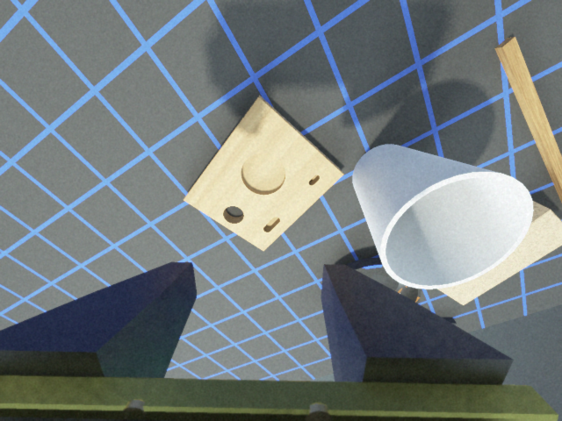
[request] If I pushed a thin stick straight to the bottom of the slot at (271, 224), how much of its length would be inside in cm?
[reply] 1cm
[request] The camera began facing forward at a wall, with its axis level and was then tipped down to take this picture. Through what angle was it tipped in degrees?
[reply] 60°
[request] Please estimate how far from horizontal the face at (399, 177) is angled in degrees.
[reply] 83°
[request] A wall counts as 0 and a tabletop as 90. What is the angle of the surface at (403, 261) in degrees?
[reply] 7°
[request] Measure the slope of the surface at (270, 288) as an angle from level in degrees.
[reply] 0°
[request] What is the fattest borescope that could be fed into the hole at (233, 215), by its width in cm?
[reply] 2cm
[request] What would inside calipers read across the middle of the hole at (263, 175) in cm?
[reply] 4cm
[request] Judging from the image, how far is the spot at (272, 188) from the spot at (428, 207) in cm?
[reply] 14cm
